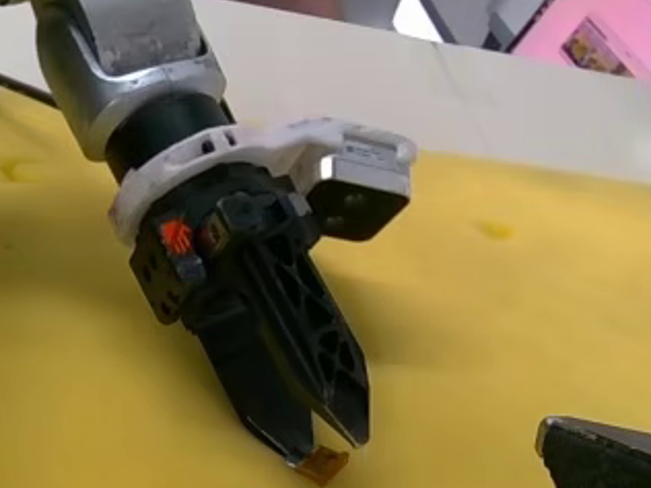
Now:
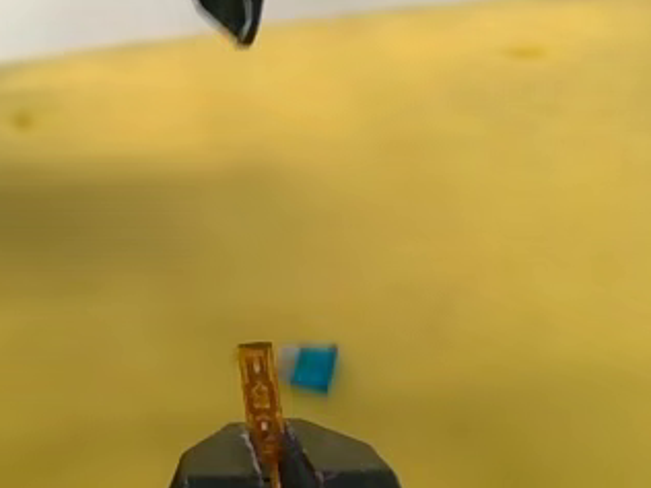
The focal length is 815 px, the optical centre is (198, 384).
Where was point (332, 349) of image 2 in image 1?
out of view
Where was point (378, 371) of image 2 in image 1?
out of view
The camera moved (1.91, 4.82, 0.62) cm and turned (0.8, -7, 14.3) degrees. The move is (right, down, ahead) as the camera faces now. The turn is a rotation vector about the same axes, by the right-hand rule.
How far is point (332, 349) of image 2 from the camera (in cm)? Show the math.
Match in image 1: out of view, so can't triangulate
Depth by eye ~ 25.2 cm
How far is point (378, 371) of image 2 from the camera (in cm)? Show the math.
Match in image 1: out of view, so can't triangulate
Depth by eye ~ 25.2 cm
